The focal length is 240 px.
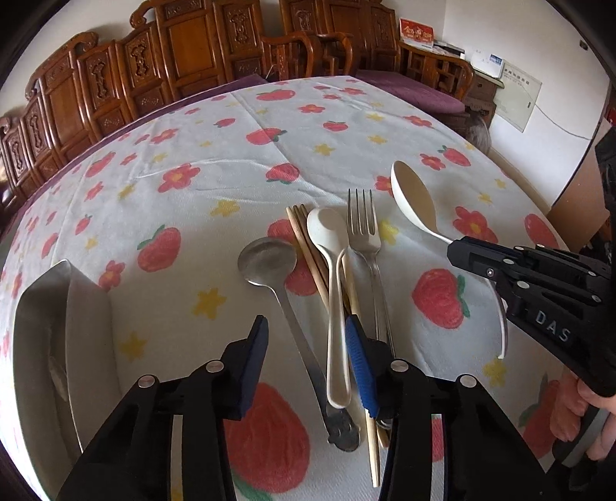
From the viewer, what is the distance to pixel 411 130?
11.81 inches

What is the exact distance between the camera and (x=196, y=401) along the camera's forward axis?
0.06m

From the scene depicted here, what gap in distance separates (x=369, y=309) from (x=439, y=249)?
86mm

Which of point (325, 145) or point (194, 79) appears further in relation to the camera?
point (194, 79)

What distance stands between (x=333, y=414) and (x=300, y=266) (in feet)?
0.34

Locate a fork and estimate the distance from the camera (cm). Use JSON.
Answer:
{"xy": [363, 231], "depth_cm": 18.4}

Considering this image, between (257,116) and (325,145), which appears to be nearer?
(325,145)

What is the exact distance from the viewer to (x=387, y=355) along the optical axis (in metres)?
0.09

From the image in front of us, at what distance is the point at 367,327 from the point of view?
145 millimetres

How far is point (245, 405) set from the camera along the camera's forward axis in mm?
70

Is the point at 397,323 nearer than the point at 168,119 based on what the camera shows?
Yes

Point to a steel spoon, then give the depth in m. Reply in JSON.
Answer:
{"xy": [268, 259], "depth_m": 0.170}

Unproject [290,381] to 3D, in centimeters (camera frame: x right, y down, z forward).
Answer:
(-1.0, 7.1, 12.9)

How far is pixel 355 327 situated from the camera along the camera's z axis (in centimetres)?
10.8

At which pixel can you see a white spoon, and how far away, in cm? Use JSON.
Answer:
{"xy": [327, 231], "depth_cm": 16.3}

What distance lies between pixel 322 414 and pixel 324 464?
0.03 meters

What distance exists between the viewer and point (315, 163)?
0.24 m

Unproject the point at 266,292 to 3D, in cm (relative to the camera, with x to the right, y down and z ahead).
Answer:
(-2.8, 2.1, 16.0)

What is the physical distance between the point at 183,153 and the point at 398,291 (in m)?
0.31

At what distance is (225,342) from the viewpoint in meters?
0.14

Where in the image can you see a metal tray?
[42,308]
